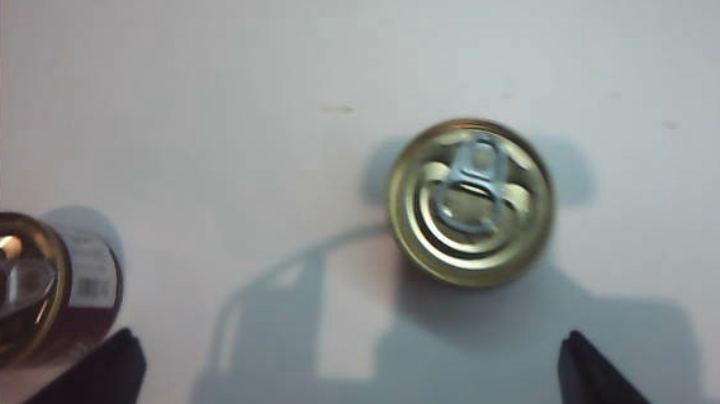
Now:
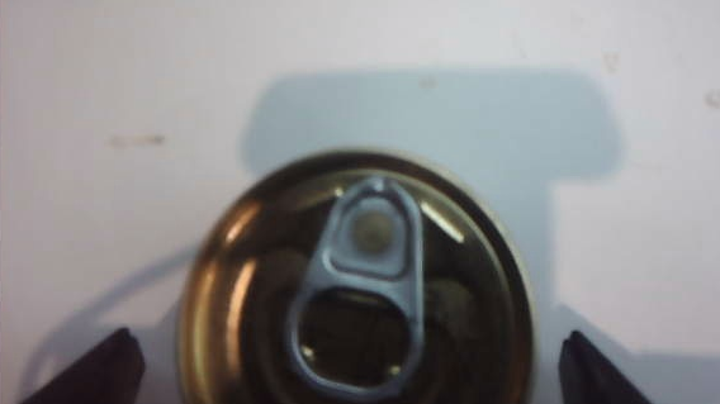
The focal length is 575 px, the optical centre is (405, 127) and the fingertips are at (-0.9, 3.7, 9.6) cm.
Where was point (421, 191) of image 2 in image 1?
[506, 143]
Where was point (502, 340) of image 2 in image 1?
[540, 213]
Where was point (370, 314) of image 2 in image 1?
[475, 196]
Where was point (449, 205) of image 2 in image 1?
[520, 151]
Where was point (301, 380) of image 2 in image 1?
[442, 220]
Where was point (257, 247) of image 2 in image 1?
[423, 159]
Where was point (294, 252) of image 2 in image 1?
[440, 164]
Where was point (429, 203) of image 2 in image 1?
[510, 148]
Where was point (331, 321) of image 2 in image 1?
[457, 196]
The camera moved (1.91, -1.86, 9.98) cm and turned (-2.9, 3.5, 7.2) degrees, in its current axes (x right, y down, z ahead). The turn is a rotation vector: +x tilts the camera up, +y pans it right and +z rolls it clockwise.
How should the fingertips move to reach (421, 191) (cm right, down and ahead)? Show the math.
In image 1: (506, 143)
Lens distortion: small
With the camera's turn undone = (506, 143) rotated by (2.9, -3.5, -7.2) degrees = (470, 103)
Disparity in y = 103 − 191 = -88 px
Pixels from centre = 103 − 127 = -24 px
Depth = (focal length × move down − pixels from centre × move ahead) / disparity = (575 × (-1.86) − (-24) × 9.98) / (-88) = (-1069.5 − (-239.52)) / (-88) = -829.98 / (-88) = 9.4 cm
Right of the camera = (x − centre x) × depth / focal length = (421 − 405) × 9.4 / 575 = 0.3 cm
Down from the camera = (y − centre y) × depth / focal length = (191 − 127) × 9.4 / 575 = 1.0 cm
Offset = (right, down, depth) − fingertips = (0.3, 1.0, 9.4) − (-0.9, 3.7, 9.6) = (1.2, -2.7, -0.2) cm
Is that point where the fingertips would close? no
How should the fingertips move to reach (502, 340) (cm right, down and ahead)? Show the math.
In image 1: (540, 213)
Lens distortion: small
With the camera's turn undone = (540, 213) rotated by (2.9, -3.5, -7.2) degrees = (511, 168)
Disparity in y = 168 − 340 = -172 px
Pixels from centre = 168 − 127 = 41 px
Depth = (focal length × move down − pixels from centre × move ahead) / disparity = (575 × (-1.86) − 41 × 9.98) / (-172) = (-1069.5 − 409.18) / (-172) = -1478.68 / (-172) = 8.6 cm
Right of the camera = (x − centre x) × depth / focal length = (502 − 405) × 8.6 / 575 = 1.5 cm
Down from the camera = (y − centre y) × depth / focal length = (340 − 127) × 8.6 / 575 = 3.2 cm
Offset = (right, down, depth) − fingertips = (1.5, 3.2, 8.6) − (-0.9, 3.7, 9.6) = (2.4, -0.5, -1.0) cm
Is that point where the fingertips would close? maybe
